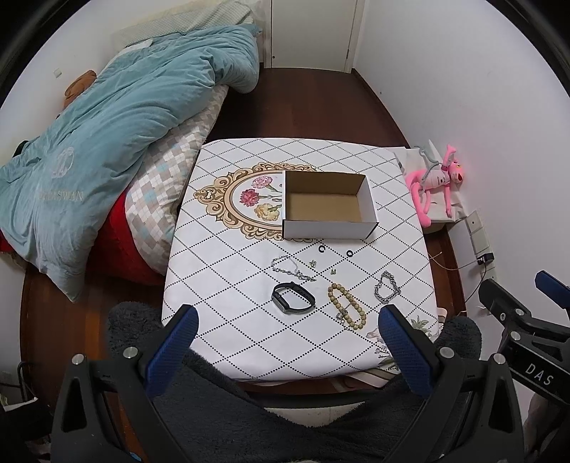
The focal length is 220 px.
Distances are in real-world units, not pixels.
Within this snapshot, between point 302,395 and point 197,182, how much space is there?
0.53 m

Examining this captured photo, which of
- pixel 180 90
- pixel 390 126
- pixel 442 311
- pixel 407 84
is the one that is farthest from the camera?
pixel 390 126

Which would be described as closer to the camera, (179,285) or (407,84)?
(179,285)

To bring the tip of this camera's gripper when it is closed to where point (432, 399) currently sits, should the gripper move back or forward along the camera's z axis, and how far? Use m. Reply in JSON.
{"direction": "back", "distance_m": 0.088}

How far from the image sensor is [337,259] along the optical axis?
0.43 m

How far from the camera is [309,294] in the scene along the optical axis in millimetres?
391

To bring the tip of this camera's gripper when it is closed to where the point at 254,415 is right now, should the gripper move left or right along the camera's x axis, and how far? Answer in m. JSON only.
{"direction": "left", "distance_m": 0.051}

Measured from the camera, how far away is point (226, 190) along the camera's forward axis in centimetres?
49.0

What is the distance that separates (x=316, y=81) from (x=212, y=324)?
216.4cm

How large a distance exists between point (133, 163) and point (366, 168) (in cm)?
61.0

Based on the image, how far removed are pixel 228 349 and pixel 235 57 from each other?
1.10m

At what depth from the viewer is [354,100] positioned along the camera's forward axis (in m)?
1.53

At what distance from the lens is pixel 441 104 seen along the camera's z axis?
749 mm

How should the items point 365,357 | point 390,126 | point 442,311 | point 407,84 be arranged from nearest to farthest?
point 365,357, point 442,311, point 407,84, point 390,126

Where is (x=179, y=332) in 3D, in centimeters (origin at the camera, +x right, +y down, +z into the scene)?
(-4.9, 4.1, 8.4)

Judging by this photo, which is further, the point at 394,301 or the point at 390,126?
the point at 390,126

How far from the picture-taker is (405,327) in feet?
0.27

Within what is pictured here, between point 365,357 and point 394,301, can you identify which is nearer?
point 365,357

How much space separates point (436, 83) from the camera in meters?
0.72

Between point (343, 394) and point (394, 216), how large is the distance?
1.359 feet

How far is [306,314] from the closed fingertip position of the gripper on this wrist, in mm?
268

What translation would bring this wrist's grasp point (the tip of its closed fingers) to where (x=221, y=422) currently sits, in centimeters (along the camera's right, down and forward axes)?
(-10.0, 23.9, 10.3)

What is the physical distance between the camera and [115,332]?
281 millimetres

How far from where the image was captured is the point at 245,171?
516 millimetres

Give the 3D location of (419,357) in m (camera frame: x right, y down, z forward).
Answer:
(0.052, 0.046, 0.066)

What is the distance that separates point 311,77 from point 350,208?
1982 mm

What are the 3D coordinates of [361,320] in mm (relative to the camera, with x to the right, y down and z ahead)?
(139, 147, 376)
